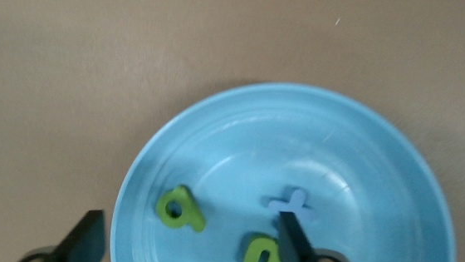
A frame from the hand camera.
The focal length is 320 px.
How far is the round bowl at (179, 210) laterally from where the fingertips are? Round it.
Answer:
Left by 1 cm.
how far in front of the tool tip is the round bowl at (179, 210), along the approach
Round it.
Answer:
5 cm.
